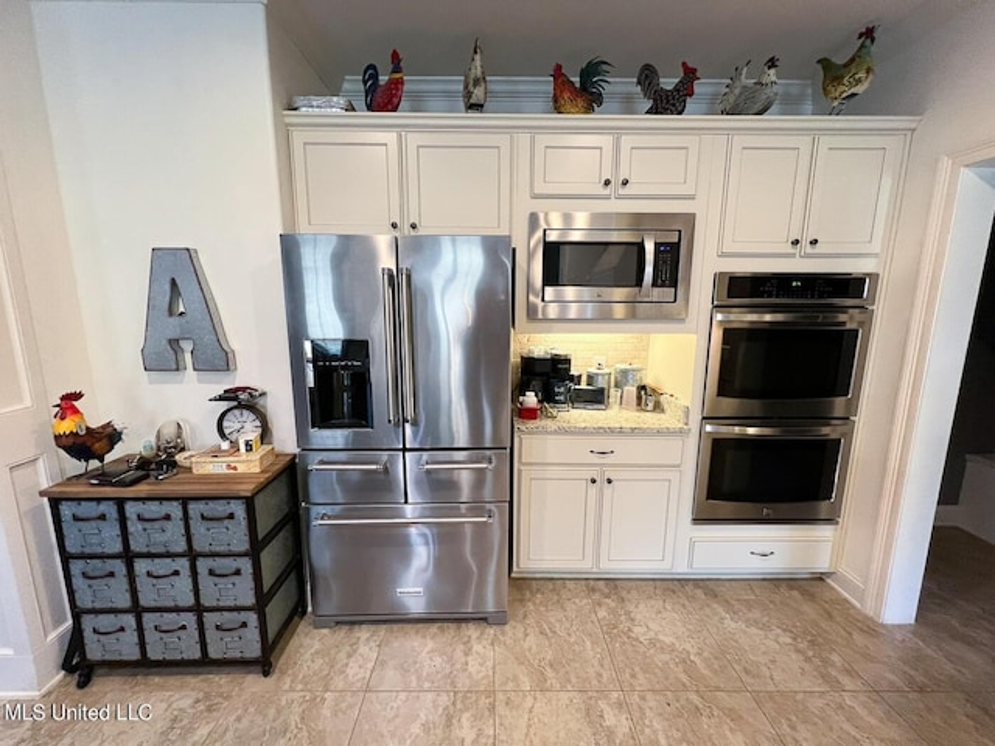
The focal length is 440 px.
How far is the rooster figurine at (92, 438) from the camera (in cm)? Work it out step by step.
Endpoints: (52, 406), (111, 452)
Physical size ≈ 29.0 cm
Apparent size = √((111 - 52)² + (452 - 406)²) = 75 px
Distance = focal length × physical size / apparent size = 440 × 29.0 / 75 = 170.1 cm
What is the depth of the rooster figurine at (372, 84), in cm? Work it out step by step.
Endpoints: (394, 48), (394, 112)
Physical size ≈ 30.2 cm
Apparent size = 112 - 48 = 64 px
Distance = focal length × physical size / apparent size = 440 × 30.2 / 64 = 207.6 cm
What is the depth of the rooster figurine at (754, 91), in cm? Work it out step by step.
Endpoints: (722, 94), (778, 94)
Physical size ≈ 25.7 cm
Apparent size = 778 - 722 = 56 px
Distance = focal length × physical size / apparent size = 440 × 25.7 / 56 = 201.9 cm
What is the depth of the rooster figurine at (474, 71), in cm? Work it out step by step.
Endpoints: (476, 37), (476, 112)
Physical size ≈ 35.4 cm
Apparent size = 112 - 37 = 75 px
Distance = focal length × physical size / apparent size = 440 × 35.4 / 75 = 207.7 cm
